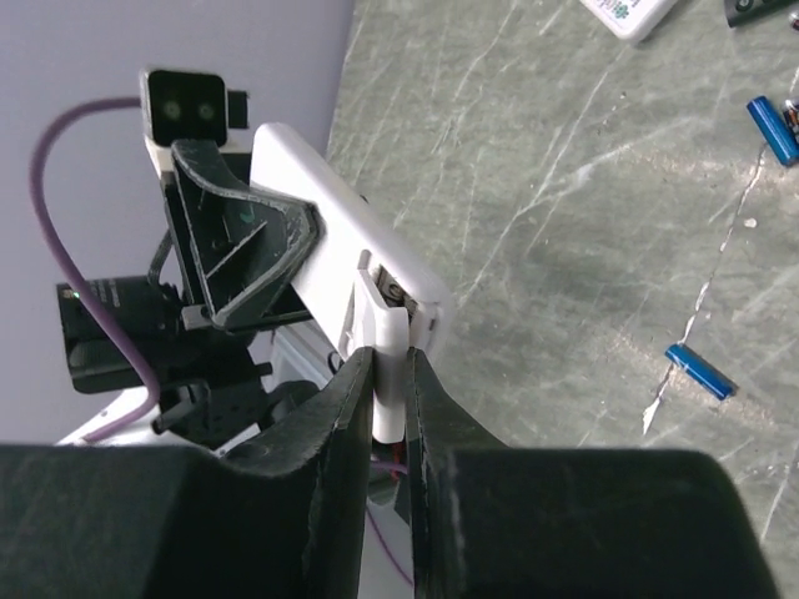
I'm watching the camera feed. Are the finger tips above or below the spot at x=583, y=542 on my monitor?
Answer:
Above
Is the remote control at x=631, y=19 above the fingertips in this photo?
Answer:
Yes
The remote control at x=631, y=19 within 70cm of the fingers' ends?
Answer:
Yes
